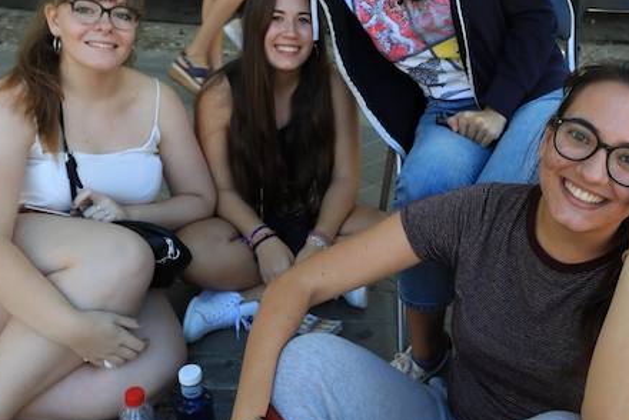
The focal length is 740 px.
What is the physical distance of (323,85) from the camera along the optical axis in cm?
243

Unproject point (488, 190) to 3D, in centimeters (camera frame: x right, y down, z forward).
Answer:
(37, -4, 154)

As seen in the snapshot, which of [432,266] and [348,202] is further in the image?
[348,202]

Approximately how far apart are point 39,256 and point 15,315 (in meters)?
0.15

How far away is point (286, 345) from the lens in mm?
1528

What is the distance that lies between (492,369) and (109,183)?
4.02 feet

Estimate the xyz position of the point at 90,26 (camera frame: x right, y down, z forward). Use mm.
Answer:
(-582, -483, 1954)

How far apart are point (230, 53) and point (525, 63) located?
3996mm

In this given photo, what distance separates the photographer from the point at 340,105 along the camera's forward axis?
8.08 feet

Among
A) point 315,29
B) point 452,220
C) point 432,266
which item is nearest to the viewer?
point 452,220

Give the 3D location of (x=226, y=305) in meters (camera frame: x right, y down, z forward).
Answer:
(-0.28, 0.31, 2.46)

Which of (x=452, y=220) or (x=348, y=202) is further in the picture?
(x=348, y=202)

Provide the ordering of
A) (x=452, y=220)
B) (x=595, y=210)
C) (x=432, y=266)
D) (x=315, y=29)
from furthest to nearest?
(x=315, y=29) > (x=432, y=266) > (x=452, y=220) > (x=595, y=210)

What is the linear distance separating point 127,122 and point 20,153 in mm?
339

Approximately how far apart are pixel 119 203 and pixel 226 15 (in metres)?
2.47

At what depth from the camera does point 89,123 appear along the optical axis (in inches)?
82.1

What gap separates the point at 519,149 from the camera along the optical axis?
2003mm

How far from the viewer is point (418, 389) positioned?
1640 millimetres

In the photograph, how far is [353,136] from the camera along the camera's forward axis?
2.51 meters

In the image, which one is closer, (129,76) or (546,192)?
(546,192)

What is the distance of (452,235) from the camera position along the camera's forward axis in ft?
5.03

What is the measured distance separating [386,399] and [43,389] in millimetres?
954

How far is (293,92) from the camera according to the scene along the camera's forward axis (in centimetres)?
246
